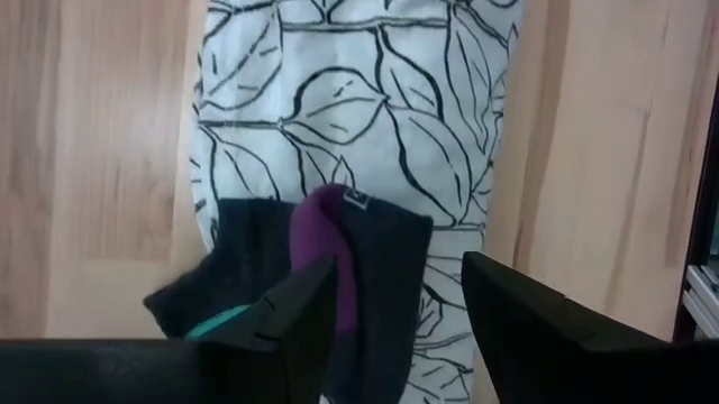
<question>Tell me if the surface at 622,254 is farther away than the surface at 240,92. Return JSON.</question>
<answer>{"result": true}</answer>
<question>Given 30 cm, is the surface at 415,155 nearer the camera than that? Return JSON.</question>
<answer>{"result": true}</answer>
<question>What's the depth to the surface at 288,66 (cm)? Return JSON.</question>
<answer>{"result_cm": 14.5}</answer>
